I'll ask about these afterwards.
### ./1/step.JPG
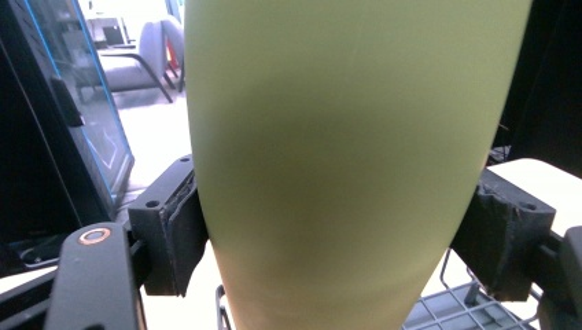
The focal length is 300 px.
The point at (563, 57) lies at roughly 43 inches from the camera.
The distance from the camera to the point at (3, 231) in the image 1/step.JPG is 44 inches.
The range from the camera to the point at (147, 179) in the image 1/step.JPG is 67 inches.
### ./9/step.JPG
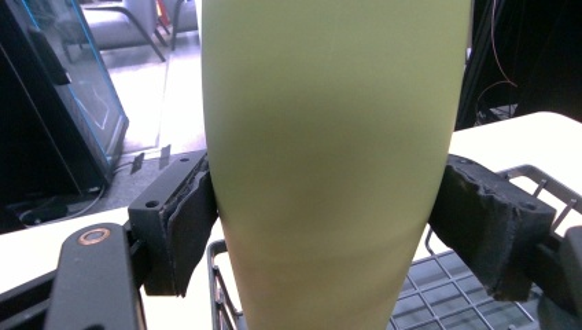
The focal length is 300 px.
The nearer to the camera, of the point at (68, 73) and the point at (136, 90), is the point at (68, 73).
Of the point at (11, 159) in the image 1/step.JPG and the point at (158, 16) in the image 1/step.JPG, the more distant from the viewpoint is the point at (158, 16) in the image 1/step.JPG.
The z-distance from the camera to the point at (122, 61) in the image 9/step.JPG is 106 inches.
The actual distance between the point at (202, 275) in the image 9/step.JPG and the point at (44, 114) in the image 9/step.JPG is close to 43 inches.
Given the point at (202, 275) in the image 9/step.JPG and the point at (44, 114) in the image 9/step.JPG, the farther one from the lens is the point at (44, 114) in the image 9/step.JPG.
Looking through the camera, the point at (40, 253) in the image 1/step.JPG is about 46 inches away.
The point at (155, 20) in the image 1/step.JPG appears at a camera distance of 114 inches.
